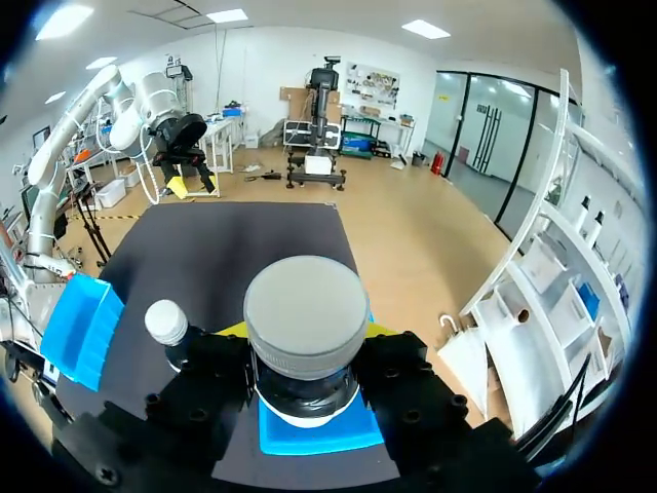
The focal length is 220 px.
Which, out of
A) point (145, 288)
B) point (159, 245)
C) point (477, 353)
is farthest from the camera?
point (477, 353)

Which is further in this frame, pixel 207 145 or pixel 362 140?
pixel 362 140

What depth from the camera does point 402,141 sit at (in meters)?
3.937

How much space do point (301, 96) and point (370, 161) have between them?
1.671 metres

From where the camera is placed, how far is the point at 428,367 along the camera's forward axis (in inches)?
2.49

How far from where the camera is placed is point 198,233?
1.769ft

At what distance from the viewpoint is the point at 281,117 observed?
3530 millimetres

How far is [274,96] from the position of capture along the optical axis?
3255mm

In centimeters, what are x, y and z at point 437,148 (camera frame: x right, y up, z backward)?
(246.8, 187.4, -363.4)

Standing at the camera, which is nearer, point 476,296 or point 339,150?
point 476,296

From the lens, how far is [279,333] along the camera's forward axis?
0.198ft

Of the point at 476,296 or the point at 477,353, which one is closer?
the point at 477,353

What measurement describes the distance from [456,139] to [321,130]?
2.686 meters

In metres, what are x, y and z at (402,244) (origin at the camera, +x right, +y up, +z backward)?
(0.781, -0.040, -1.858)

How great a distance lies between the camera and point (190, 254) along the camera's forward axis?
47.8 centimetres

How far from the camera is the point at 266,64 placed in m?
2.828

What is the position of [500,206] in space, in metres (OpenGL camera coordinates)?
(2.747, 0.501, -2.348)

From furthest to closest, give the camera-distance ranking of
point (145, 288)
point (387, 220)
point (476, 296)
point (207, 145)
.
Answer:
point (207, 145)
point (387, 220)
point (476, 296)
point (145, 288)

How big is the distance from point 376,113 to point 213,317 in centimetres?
438.7

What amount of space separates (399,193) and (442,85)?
115.46 inches

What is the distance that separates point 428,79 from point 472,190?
2496mm

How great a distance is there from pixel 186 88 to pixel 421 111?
15.374 feet

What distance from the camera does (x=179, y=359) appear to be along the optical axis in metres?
0.168
